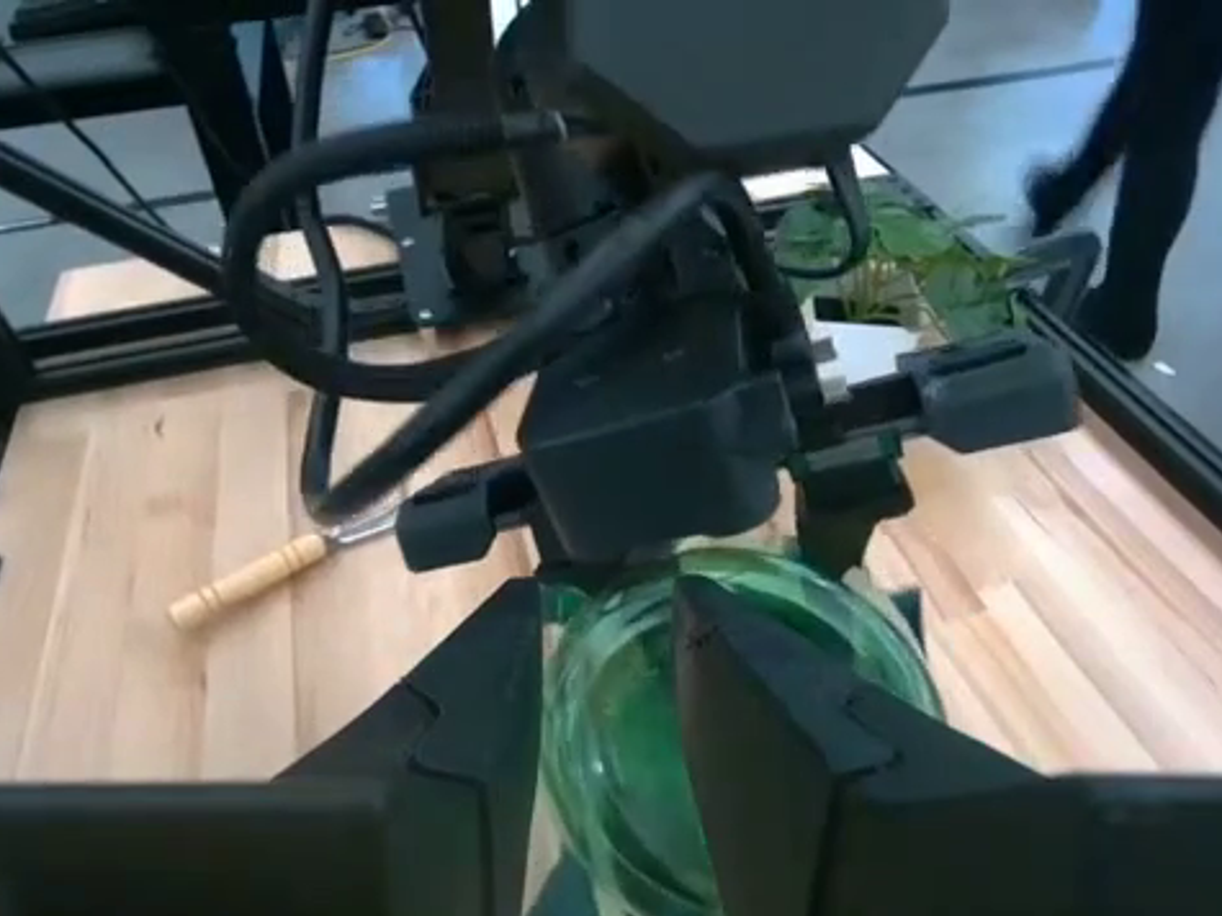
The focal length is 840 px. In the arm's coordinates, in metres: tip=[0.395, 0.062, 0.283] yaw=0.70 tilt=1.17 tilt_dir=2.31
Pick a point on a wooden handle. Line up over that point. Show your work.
Wooden handle: at (191, 613)
Going straight down, the gripper lands at: (619, 899)
Offset right in the picture ≈ -0.219 m
Offset up in the picture ≈ 0.206 m
Picture right, in the arm's axes = (cos(yaw), sin(yaw)) = (cos(0.70), sin(0.70)) = (0.765, 0.644)
Picture up, in the arm's axes = (-sin(yaw), cos(yaw)) = (-0.644, 0.765)
Move = offset right * picture right + offset up * picture up = -0.219 * (0.765, 0.644) + 0.206 * (-0.644, 0.765) = (-0.300, 0.017) m
New position = tip + move = (0.395, 0.062) + (-0.300, 0.017) = (0.095, 0.079) m
Length of the move = sqrt((-0.300)^2 + 0.017^2) = 0.300 m
Lined up to begin with (within 0.02 m)? 0.300 >= 0.02, so no
